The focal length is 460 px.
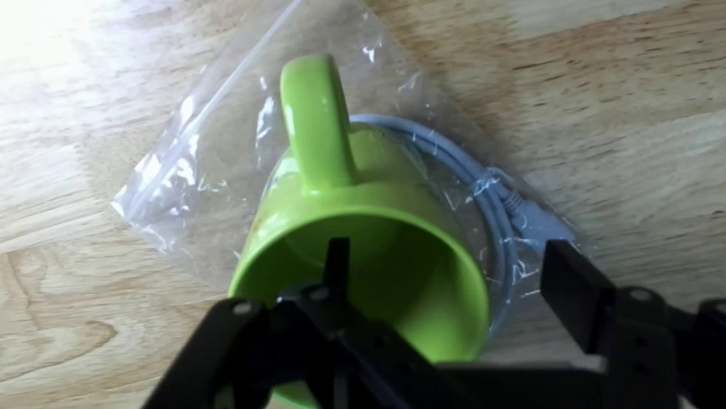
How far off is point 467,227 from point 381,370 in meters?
0.159

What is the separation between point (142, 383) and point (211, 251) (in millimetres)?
104

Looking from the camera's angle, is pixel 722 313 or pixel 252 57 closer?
pixel 722 313

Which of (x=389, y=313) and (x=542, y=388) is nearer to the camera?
(x=542, y=388)

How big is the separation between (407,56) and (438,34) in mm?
17

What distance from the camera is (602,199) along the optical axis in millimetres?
233

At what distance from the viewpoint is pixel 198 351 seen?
9.8 centimetres

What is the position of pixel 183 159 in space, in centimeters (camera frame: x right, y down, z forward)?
(-9.4, -2.3, 24.3)

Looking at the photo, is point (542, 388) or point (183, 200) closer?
point (542, 388)

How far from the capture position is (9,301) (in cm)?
27.8

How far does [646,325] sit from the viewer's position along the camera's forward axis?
100 millimetres

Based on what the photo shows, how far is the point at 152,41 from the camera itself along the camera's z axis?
229 millimetres

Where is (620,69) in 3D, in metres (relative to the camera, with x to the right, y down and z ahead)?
(0.119, -0.063, 0.216)

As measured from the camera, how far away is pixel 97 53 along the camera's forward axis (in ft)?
0.764

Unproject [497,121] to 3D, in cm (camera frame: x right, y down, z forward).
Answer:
(6.6, -4.1, 22.6)

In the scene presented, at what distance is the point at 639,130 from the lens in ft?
0.729

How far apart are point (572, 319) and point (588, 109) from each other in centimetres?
12.2

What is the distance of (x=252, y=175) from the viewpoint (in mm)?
241

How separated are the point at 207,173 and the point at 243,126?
0.107 feet

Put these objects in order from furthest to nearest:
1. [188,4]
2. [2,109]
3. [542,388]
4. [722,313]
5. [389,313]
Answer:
[2,109] > [188,4] > [389,313] > [722,313] > [542,388]

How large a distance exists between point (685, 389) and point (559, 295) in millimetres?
42

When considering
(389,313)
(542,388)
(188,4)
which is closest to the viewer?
(542,388)

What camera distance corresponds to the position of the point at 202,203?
24.9 cm
